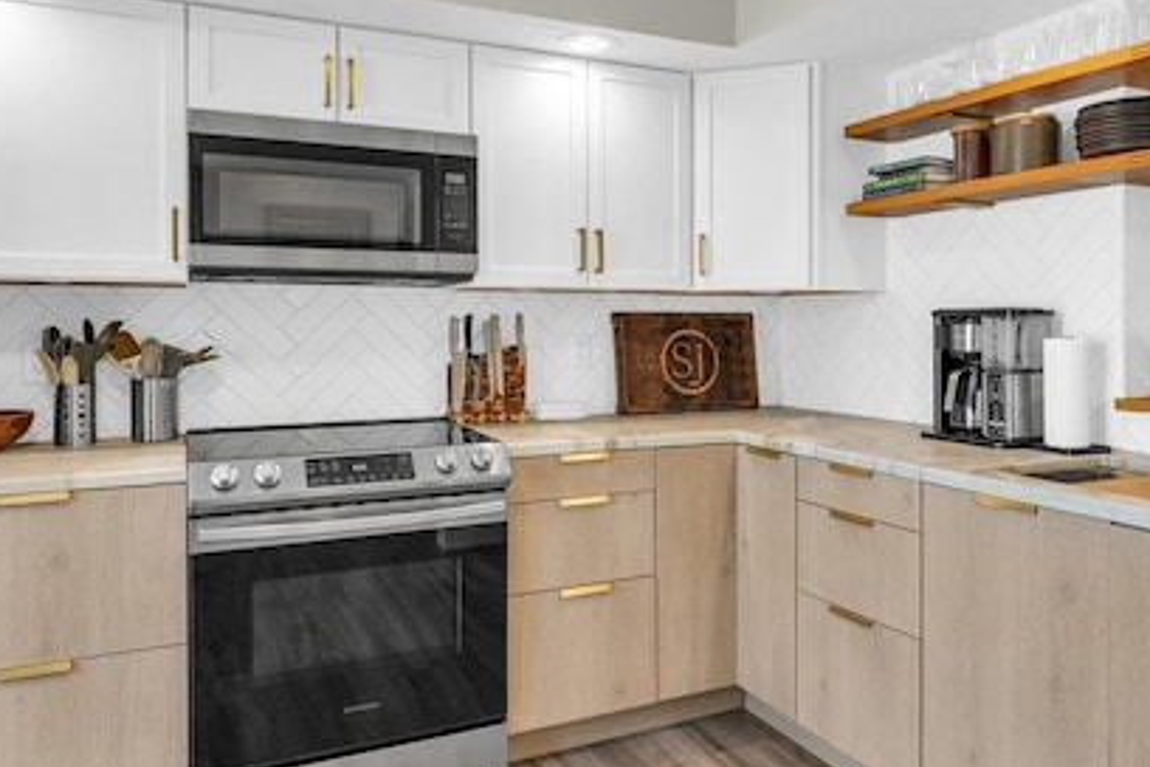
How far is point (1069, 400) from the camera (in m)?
2.445
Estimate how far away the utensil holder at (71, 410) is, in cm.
250.8
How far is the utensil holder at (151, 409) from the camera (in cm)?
262.5
